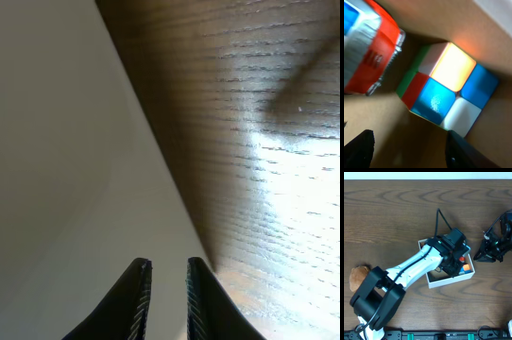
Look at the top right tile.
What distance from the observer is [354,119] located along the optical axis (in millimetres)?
128

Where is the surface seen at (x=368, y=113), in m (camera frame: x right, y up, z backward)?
(-0.055, -0.027, -0.132)

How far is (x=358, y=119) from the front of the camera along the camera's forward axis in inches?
5.08

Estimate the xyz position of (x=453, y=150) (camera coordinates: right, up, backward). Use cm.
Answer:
(1.2, -3.3, -7.6)

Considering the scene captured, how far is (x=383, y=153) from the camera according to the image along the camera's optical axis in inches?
5.70

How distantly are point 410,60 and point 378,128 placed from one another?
70 mm

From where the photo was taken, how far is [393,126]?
0.143 meters

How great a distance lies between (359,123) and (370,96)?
2.7cm

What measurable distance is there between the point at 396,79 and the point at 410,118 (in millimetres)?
41

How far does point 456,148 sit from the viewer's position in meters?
0.073

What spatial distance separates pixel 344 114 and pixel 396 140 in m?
0.057

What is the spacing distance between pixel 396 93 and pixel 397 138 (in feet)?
0.153

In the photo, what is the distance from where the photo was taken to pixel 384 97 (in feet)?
0.442

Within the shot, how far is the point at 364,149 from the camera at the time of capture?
77 millimetres

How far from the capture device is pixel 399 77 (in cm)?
13.7

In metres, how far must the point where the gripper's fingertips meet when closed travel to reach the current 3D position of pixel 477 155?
0.045

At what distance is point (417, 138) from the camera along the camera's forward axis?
15.5 cm

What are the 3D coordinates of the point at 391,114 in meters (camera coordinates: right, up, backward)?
(-0.035, -0.029, -0.140)
